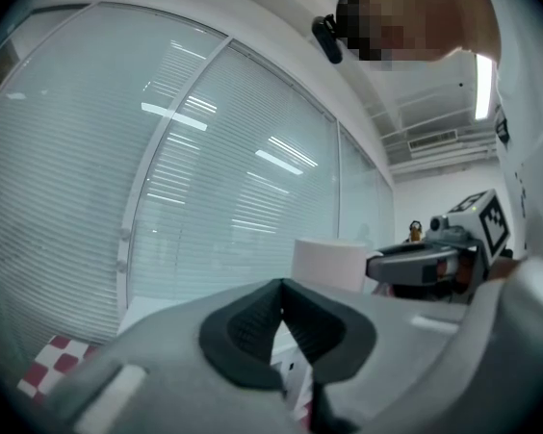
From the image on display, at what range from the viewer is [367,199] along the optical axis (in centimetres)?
155.7

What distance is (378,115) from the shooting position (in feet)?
6.680

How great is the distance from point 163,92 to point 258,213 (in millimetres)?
695

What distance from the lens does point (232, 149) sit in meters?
0.607

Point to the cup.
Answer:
(328, 262)

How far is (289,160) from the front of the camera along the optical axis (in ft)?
2.691

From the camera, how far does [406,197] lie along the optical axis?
2.427 meters

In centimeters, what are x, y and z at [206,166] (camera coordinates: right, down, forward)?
(-26.1, -19.9, 53.3)

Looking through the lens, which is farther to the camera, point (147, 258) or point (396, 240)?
point (396, 240)

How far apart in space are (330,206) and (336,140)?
686 millimetres

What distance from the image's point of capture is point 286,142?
0.815 metres

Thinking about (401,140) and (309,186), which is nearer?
(309,186)

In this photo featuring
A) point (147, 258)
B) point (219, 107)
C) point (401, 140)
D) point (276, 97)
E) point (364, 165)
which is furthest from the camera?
point (401, 140)

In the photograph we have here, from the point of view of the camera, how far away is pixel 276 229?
0.734 m

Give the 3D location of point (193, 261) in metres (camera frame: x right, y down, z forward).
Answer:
(-0.280, 0.163, 0.484)

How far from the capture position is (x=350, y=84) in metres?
1.716

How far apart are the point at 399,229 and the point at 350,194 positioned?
228.8 centimetres

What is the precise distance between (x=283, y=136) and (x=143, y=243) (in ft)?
2.859
